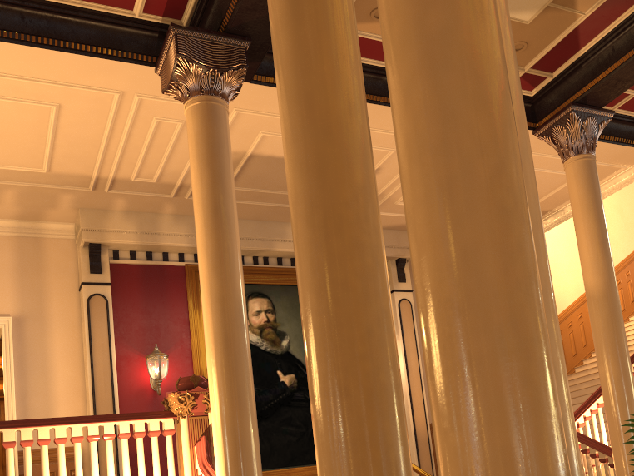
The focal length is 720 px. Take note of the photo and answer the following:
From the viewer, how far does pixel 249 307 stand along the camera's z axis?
1128cm

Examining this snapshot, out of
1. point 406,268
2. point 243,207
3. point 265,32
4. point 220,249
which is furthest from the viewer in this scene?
point 406,268

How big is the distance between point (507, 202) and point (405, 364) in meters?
10.2

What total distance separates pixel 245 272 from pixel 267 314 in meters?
0.73

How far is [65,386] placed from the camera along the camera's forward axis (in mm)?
10087

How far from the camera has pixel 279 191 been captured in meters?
10.6

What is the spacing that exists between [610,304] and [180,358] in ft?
19.8

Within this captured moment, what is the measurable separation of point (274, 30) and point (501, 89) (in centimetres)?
129

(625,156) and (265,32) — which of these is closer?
(265,32)

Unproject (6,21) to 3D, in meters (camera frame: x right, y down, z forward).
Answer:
(-2.45, -1.65, 6.51)

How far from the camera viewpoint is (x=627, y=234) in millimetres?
15657

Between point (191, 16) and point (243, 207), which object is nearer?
point (191, 16)

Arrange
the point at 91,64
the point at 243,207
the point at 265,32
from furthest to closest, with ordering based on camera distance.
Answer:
the point at 243,207, the point at 91,64, the point at 265,32

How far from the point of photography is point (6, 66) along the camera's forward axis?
752 cm

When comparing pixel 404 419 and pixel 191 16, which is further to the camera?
pixel 191 16

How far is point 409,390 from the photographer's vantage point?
1171cm

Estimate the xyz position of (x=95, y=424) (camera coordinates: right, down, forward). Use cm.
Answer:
(-193, 164, 641)

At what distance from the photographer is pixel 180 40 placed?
6427mm

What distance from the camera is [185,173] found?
32.0 feet

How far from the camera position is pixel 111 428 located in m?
6.45

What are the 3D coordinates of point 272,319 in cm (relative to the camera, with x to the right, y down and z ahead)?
(-68, 125, 1135)

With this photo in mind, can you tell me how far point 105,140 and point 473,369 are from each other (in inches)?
303

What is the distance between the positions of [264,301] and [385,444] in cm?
902
